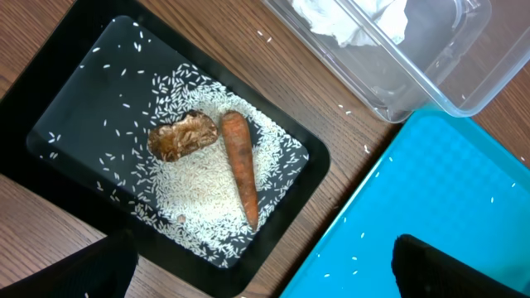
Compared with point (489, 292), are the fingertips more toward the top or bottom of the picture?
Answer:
top
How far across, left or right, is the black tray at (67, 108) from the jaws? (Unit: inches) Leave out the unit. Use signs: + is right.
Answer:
-7.6
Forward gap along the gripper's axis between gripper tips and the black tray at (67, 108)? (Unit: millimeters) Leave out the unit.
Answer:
182
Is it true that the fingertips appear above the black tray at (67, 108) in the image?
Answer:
no
